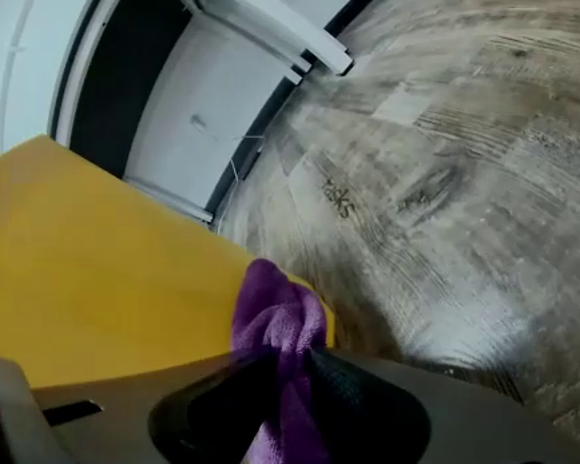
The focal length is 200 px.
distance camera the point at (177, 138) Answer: About 114.1 cm.
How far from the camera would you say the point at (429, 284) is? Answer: That's 12.8 cm.
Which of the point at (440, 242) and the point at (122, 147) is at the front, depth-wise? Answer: The point at (440, 242), I think.
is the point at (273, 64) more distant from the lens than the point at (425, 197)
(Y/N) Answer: Y
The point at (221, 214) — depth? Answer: Around 118.5 cm.
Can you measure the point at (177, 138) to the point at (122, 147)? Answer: Roughly 33.9 cm.
